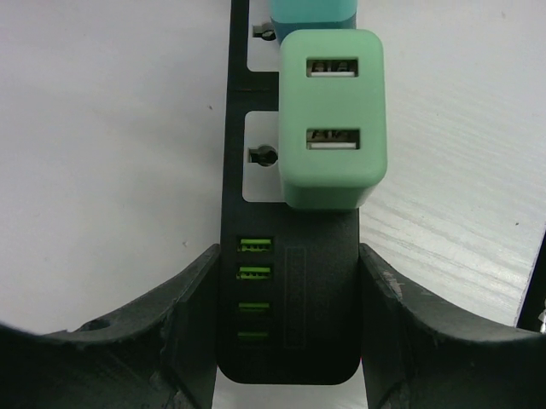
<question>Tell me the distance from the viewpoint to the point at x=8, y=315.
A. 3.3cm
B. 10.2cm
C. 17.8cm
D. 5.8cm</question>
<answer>C</answer>
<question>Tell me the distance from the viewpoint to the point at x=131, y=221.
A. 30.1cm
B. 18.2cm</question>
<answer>B</answer>
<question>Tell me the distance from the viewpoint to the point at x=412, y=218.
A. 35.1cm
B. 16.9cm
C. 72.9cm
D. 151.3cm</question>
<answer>B</answer>
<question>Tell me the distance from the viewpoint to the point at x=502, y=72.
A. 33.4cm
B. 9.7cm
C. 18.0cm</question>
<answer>C</answer>
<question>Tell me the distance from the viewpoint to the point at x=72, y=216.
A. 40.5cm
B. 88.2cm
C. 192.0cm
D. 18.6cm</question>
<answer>D</answer>
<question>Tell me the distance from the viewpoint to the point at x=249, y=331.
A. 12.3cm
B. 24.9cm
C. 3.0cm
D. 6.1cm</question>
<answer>A</answer>
